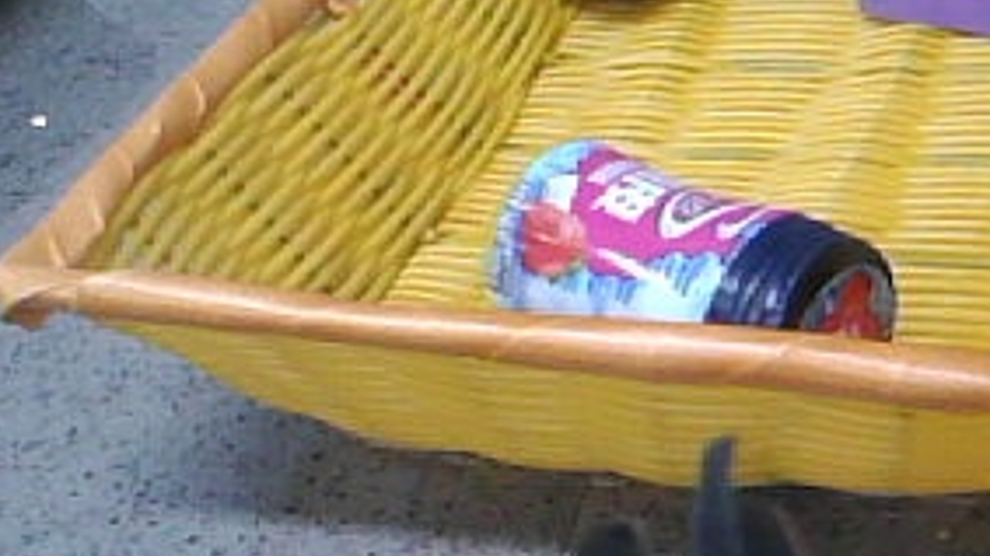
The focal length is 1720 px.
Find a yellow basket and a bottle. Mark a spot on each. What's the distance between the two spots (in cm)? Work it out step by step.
Yellow basket: at (288, 225), depth: about 41.0 cm
Bottle: at (606, 236), depth: about 35.8 cm
Gap across the image: about 7.7 cm
Depth gap = 41.0 - 35.8 = 5.2 cm
Straight-line distance = sqrt(gap across the image^2 + depth gap^2) = sqrt(7.7^2 + 5.2^2) = 9.3 cm
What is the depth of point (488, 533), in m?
0.361
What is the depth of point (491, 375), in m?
0.319
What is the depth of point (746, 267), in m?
0.338
